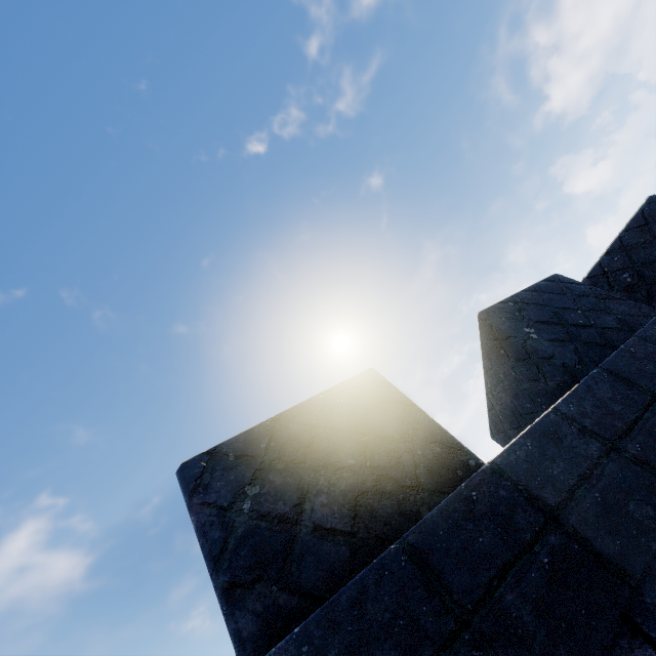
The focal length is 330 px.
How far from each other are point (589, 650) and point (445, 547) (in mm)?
424

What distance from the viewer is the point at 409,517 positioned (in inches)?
58.6

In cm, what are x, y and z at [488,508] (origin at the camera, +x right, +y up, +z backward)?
(61, -69, -125)

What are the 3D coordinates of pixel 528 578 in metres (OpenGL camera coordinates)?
(0.65, -0.82, -1.07)

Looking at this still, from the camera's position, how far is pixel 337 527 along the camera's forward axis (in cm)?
145

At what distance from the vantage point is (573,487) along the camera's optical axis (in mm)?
1315

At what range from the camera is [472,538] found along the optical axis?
3.82ft

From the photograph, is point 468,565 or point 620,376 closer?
point 468,565

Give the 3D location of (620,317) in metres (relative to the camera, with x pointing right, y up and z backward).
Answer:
(2.49, 0.09, -2.79)

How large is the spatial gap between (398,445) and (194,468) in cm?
108

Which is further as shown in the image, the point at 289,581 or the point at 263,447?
the point at 263,447

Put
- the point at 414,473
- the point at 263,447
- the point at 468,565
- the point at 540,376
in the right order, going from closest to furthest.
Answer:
the point at 468,565, the point at 414,473, the point at 263,447, the point at 540,376

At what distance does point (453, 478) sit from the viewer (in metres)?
1.64

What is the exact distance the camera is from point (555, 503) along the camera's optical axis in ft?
4.14

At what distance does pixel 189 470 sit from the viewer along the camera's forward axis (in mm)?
1668

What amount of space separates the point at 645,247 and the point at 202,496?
528 cm

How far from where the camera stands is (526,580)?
3.49 feet

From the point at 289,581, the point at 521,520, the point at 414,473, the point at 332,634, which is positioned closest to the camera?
the point at 332,634

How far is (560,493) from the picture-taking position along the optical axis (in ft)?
4.25

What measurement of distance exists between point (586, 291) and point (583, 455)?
238 centimetres

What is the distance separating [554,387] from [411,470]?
1.60 m

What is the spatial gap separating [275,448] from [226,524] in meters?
0.42

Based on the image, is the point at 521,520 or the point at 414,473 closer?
the point at 521,520
